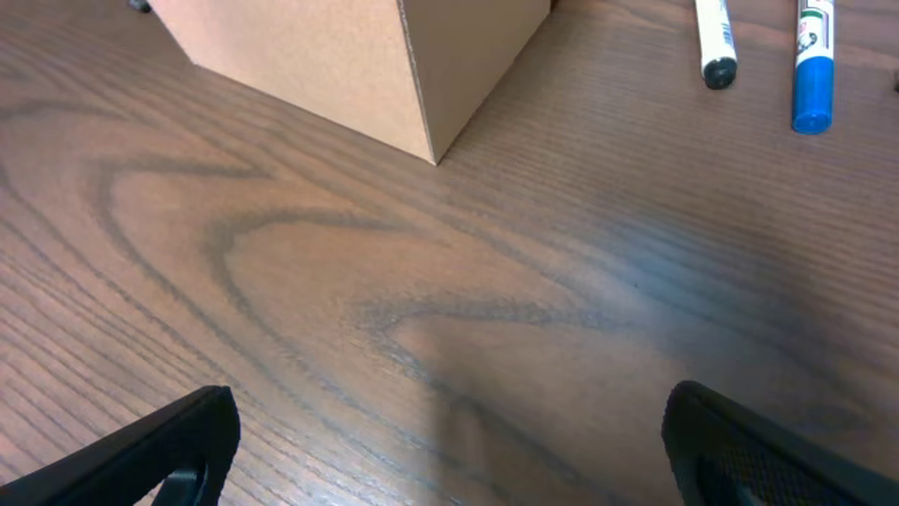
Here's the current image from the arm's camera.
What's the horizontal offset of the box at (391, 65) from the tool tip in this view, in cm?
left by 2.4 centimeters
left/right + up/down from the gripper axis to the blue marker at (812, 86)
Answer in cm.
right by 17.6 centimeters and up by 5.3 centimeters
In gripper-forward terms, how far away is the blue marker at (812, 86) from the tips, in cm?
around 16.0 centimeters
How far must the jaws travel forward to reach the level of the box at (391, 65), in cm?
around 13.5 centimeters
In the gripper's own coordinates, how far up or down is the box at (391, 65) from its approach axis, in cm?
up by 6.3 centimeters
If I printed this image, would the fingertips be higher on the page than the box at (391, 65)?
no
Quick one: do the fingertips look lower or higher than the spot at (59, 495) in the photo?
higher
